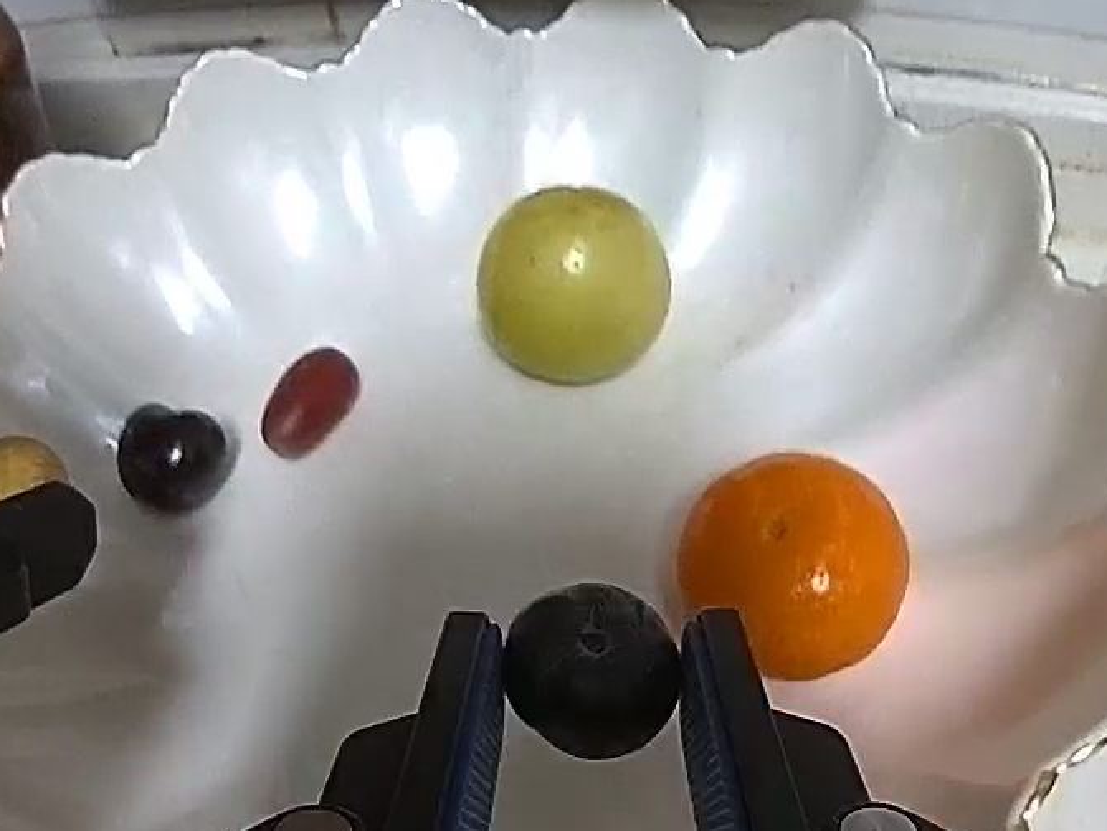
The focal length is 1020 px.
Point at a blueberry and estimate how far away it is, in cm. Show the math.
Location: (589, 656)
Opposite edges: (523, 611), (661, 726)
Size in pixels = sqrt((661 - 523)^2 + (726 - 611)^2) = 180 px
Physical size: about 2.2 cm
Depth = focal length * physical size / size in pixels = 1020 * 2.2 / 180 = 12.5 cm
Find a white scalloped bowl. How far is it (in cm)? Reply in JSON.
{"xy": [873, 298], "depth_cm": 24.8}
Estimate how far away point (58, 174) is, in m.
0.249
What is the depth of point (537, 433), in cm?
25.3
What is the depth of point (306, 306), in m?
0.280
